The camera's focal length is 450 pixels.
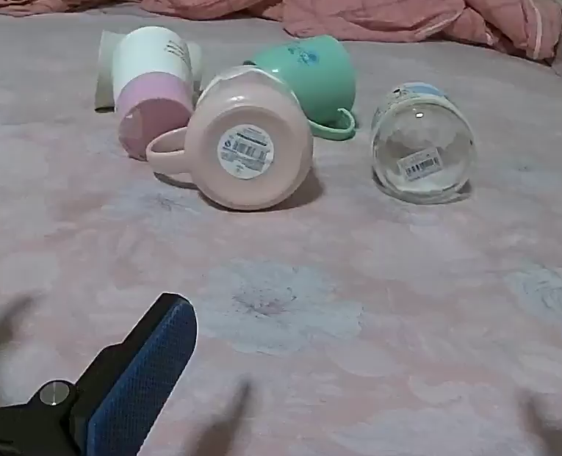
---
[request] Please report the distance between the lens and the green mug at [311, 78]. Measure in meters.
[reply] 0.394
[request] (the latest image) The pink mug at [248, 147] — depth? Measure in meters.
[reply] 0.271
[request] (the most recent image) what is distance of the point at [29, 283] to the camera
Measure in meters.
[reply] 0.204
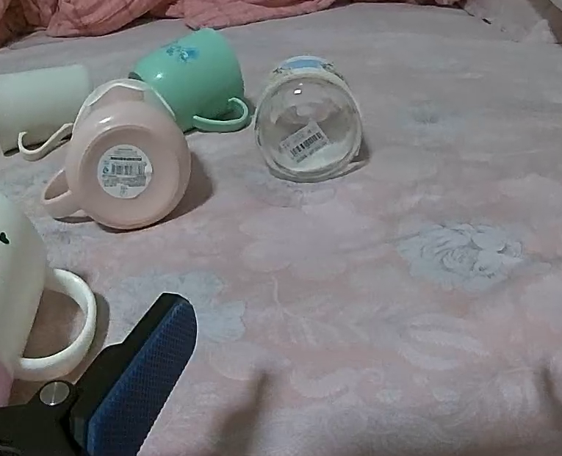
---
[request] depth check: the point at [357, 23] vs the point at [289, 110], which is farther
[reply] point at [357, 23]
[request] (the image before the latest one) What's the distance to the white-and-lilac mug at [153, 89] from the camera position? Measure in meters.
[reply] 0.323
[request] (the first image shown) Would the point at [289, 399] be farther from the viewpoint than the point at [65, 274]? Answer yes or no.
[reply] no
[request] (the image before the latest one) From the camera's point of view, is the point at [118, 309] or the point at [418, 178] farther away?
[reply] point at [418, 178]
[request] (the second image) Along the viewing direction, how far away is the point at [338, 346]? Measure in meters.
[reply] 0.186
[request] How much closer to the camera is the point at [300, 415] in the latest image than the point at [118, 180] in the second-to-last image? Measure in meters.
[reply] 0.155
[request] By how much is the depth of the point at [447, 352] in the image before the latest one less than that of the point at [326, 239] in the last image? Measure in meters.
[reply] 0.075
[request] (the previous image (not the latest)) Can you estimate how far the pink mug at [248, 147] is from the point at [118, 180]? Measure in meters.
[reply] 0.108
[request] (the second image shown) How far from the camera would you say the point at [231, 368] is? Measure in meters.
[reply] 0.181
